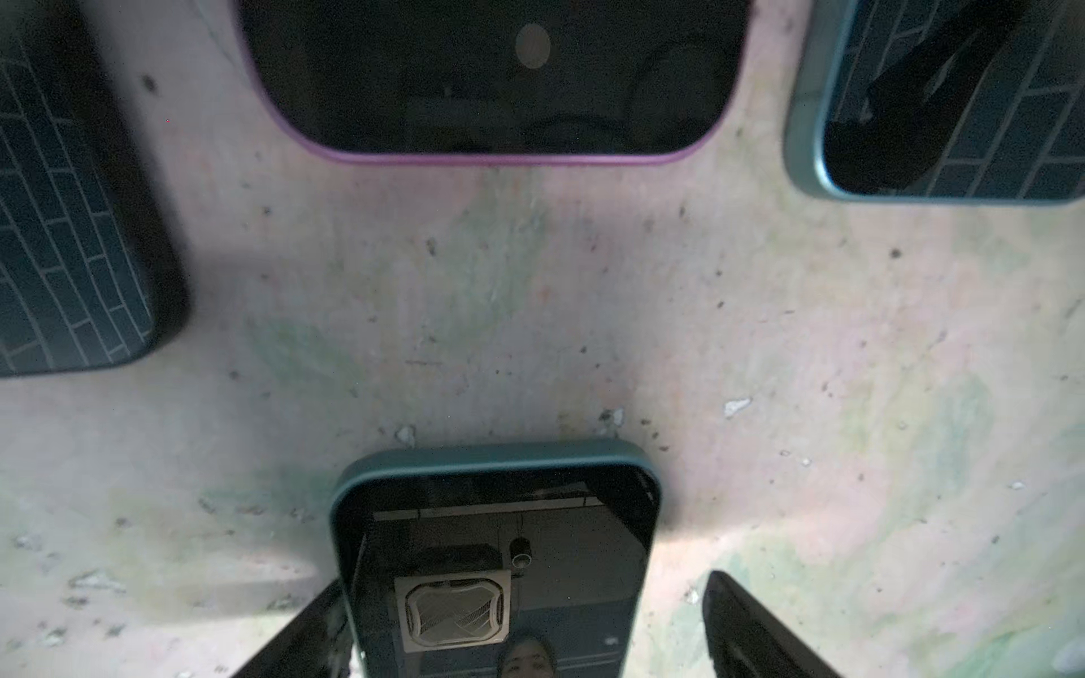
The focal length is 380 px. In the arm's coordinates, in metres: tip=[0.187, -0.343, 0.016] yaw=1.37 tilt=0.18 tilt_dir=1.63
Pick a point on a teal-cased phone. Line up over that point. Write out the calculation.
Teal-cased phone: at (496, 558)
Going straight down, the gripper lands at: (524, 591)
Offset right in the picture ~ -0.007 m
Offset up in the picture ~ 0.013 m
Picture right, in the arm's axes = (cos(yaw), sin(yaw)) = (cos(1.37), sin(1.37)) = (0.199, 0.980)
Picture up, in the arm's axes = (-sin(yaw), cos(yaw)) = (-0.980, 0.199)
Move = offset right * picture right + offset up * picture up = -0.007 * (0.199, 0.980) + 0.013 * (-0.980, 0.199) = (-0.014, -0.004) m
Target = tip + move = (0.187, -0.343) + (-0.014, -0.004) = (0.173, -0.347) m
Distance to move = sqrt((-0.014)**2 + (-0.004)**2) = 0.015 m
Lined up before moving (within 0.02 m)? 0.015 < 0.02, so yes
